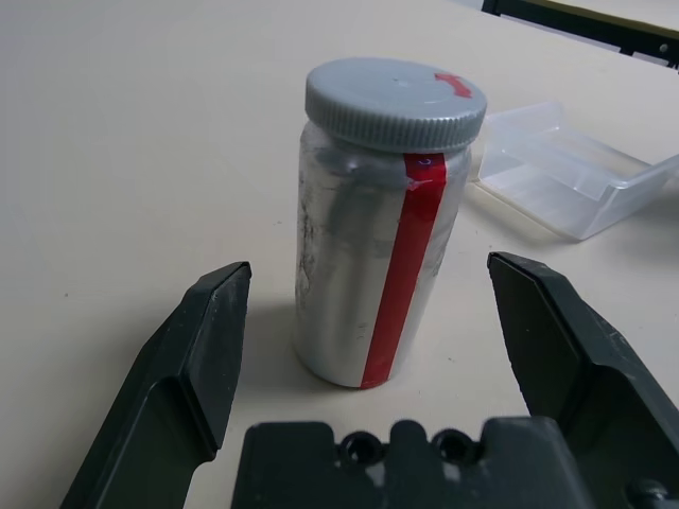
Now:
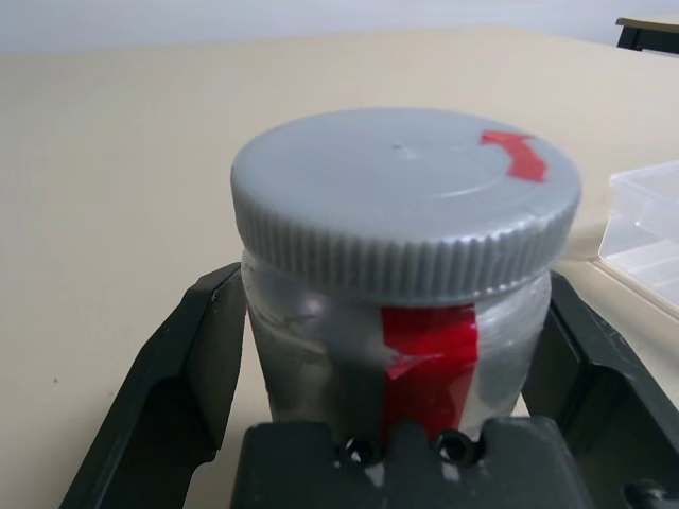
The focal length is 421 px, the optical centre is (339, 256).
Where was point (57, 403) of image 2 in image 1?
[79, 309]
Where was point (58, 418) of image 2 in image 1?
[86, 319]
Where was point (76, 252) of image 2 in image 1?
[35, 192]
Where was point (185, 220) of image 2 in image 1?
[135, 160]
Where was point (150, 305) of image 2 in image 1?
[131, 232]
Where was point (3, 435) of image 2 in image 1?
[42, 334]
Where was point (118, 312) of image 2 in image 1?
[103, 239]
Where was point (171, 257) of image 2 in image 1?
[134, 192]
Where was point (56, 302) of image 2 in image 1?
[37, 235]
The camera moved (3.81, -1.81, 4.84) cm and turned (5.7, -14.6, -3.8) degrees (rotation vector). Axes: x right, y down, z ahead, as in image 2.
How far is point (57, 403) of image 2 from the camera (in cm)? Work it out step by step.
Match in image 1: (79, 309)
Lens distortion: small
Corrected for the turn = (79, 309) rotated by (-5.7, 14.6, 3.8) degrees = (203, 332)
Disparity in x = 203 - 57 = 146 px
Pixels from centre = 203 - 339 = -136 px
Depth = (focal length × move right - pixels from centre × move ahead) / disparity = (421 × 3.81 - (-136) × 4.84) / 146 = (1604.01 - (-658.24)) / 146 = 2262.25 / 146 = 15.5 cm
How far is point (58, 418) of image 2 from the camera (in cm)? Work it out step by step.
Match in image 1: (86, 319)
Lens distortion: small
Corrected for the turn = (86, 319) rotated by (-5.7, 14.6, 3.8) degrees = (208, 341)
Disparity in x = 208 - 58 = 150 px
Pixels from centre = 208 - 339 = -131 px
Depth = (focal length × move right - pixels from centre × move ahead) / disparity = (421 × 3.81 - (-131) × 4.84) / 150 = (1604.01 - (-634.04)) / 150 = 2238.05 / 150 = 14.9 cm
